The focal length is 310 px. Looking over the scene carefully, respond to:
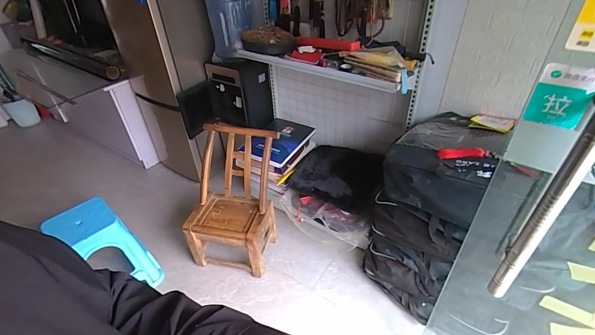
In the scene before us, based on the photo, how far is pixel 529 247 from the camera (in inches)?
25.01

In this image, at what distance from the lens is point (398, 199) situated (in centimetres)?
128.2

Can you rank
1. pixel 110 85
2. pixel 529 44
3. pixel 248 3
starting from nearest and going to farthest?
pixel 529 44 → pixel 248 3 → pixel 110 85

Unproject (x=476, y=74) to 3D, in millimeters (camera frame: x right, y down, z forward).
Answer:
(760, -395, 1322)

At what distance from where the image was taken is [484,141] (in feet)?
4.012

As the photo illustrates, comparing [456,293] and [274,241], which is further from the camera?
[274,241]

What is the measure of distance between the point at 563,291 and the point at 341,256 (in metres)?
0.975

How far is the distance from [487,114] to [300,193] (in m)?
1.001

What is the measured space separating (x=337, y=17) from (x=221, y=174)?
141.9 cm

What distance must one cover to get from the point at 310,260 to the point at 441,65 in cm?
120.2

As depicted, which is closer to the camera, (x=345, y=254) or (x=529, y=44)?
(x=529, y=44)

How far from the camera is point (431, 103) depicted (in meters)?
1.511

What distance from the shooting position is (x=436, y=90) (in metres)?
1.459

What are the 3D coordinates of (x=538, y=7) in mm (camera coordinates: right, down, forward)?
(830, -553, 1072)

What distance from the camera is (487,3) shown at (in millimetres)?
1149

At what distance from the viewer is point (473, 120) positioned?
130.8 centimetres

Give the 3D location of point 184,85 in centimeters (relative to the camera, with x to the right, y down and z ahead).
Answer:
(-74.1, -54.1, 204.1)

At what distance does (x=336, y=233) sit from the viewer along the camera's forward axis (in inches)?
67.42

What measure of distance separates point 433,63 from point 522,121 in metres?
0.856

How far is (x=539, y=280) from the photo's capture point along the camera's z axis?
104.6 cm

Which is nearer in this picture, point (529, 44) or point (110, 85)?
point (529, 44)

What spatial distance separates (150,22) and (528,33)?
1858 millimetres

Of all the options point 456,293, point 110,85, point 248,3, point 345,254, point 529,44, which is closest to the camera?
point 529,44
